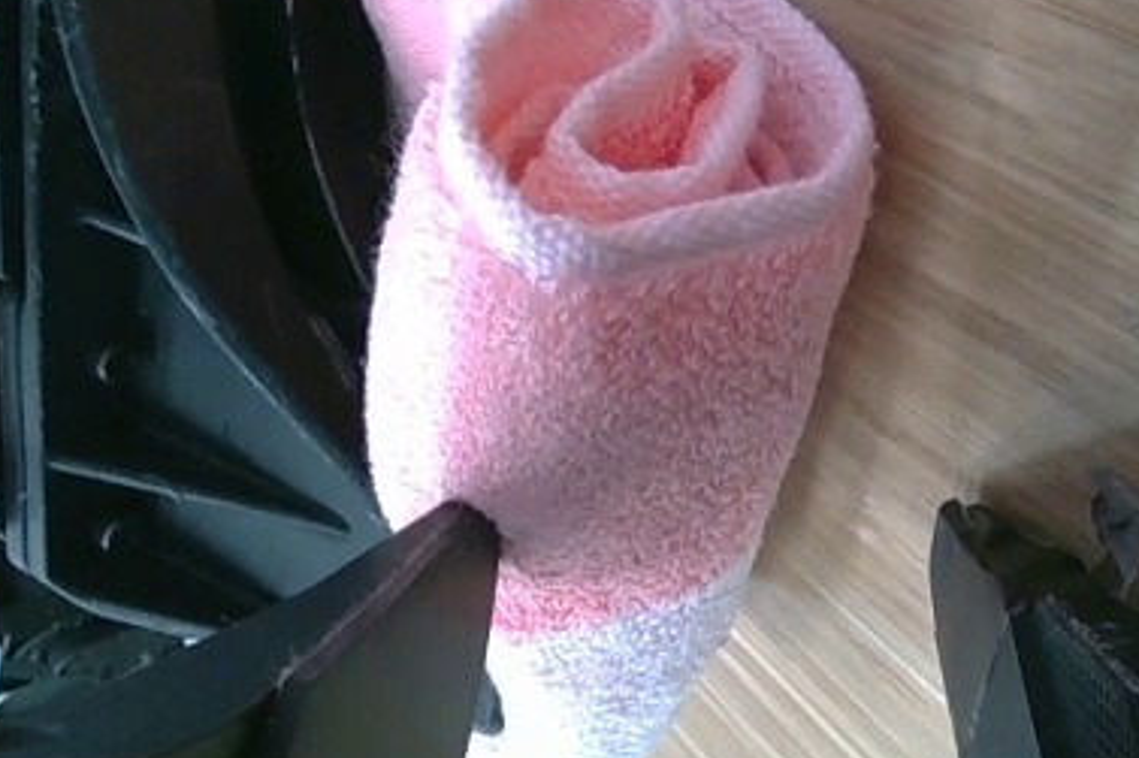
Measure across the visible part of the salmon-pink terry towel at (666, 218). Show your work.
True size ≈ 5.4 cm
Edge pixels: (378, 261), (868, 188)
Size in the image = √((868 − 378)² + (261 − 188)²) = 495 px
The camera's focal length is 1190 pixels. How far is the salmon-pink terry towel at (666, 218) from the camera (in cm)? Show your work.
Distance = focal length × true size / size in the image = 1190 × 5.4 / 495 = 13.0 cm
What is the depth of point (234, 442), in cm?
18.3
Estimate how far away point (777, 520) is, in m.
0.19
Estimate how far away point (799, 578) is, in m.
0.20
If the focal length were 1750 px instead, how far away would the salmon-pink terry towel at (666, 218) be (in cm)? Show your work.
Distance = focal length × true size / size in the image = 1750 × 5.4 / 495 = 19.1 cm
